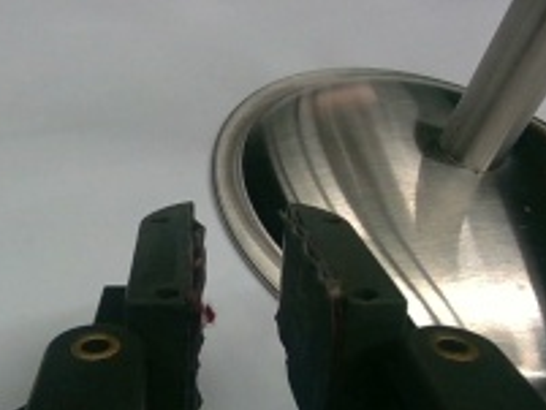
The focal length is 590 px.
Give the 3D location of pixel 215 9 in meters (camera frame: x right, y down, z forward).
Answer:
(-0.026, -0.088, 0.269)

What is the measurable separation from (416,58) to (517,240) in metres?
0.112

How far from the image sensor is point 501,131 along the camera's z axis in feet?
0.589

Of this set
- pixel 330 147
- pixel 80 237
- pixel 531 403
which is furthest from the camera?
pixel 330 147

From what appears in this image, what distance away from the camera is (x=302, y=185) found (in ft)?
0.612

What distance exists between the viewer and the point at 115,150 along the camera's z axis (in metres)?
0.183

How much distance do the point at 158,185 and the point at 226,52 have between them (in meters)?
0.088

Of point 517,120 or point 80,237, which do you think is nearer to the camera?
point 80,237

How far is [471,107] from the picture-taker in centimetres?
18.0

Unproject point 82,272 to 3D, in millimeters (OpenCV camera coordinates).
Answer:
(-49, 17, 146)

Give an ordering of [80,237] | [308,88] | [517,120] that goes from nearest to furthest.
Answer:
[80,237] < [517,120] < [308,88]

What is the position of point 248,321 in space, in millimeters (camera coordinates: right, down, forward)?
(-6, 29, 147)

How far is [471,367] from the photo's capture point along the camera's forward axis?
0.228ft

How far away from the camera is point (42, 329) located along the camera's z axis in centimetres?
13.1

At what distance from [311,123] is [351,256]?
13.1cm

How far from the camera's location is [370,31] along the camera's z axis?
282 millimetres

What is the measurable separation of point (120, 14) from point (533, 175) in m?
0.170

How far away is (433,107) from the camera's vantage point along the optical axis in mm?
234

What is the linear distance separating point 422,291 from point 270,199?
5.0 centimetres

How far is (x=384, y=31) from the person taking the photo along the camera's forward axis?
0.932 ft

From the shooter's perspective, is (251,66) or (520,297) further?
(251,66)

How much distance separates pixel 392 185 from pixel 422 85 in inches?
2.64

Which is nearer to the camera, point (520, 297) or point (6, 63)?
point (520, 297)
